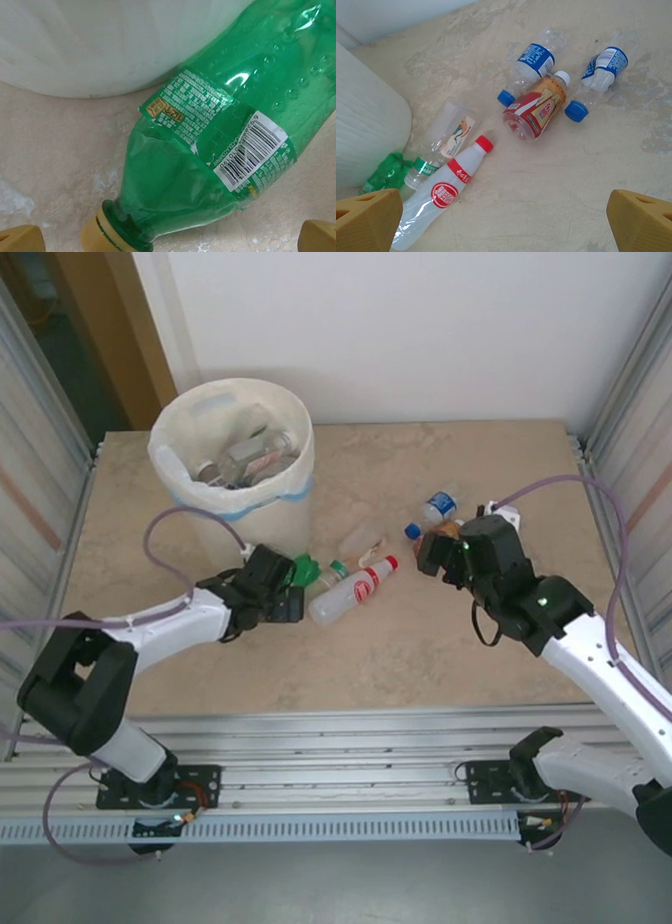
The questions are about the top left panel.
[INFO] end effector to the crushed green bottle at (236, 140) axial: 2.5 centimetres
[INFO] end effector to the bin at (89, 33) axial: 1.0 centimetres
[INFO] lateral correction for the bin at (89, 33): left
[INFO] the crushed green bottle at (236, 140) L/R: right
